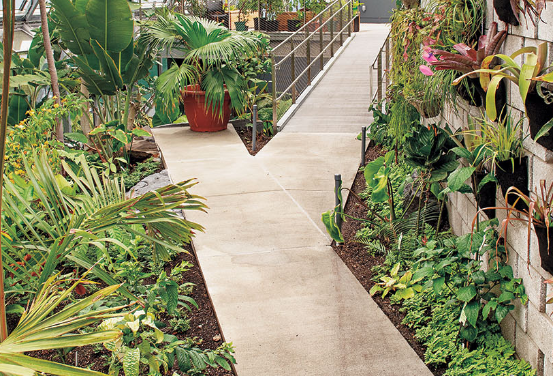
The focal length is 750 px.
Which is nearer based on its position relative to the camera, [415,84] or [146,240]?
[146,240]

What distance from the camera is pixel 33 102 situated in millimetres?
7197

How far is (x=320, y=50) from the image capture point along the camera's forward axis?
37.1 feet

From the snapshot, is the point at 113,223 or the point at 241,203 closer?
the point at 113,223

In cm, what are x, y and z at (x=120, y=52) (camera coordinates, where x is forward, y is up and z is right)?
(720, 132, -152)

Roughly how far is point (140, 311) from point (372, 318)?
1.57 meters

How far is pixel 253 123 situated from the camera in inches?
301

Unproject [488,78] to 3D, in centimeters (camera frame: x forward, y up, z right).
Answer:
(303, 44, 86)

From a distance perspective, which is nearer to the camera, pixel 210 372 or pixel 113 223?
pixel 113 223

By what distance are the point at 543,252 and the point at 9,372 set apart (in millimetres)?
1979

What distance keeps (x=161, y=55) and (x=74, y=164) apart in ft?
9.35

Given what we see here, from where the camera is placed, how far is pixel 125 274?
3.69 m

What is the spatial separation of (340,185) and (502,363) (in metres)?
2.15

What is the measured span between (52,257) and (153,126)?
6.94 meters

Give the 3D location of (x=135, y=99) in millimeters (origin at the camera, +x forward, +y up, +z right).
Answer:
(8038, 956, -1536)

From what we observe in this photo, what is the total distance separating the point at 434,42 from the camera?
362cm

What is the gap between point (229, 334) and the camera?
3742mm

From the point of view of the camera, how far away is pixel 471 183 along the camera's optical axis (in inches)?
141

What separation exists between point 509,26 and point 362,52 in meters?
9.09

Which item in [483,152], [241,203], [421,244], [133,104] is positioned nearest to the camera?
[483,152]

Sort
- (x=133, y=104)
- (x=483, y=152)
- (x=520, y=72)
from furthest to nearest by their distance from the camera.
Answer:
(x=133, y=104), (x=483, y=152), (x=520, y=72)

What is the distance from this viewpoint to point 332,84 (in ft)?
32.8

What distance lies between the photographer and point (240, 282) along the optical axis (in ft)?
14.3
